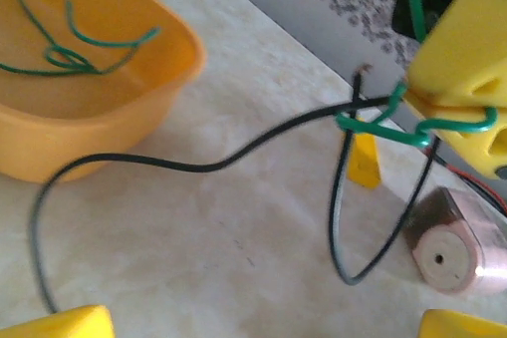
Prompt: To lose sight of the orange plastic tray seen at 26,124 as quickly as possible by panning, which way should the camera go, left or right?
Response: right

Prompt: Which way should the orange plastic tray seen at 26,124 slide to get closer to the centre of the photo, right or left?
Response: right

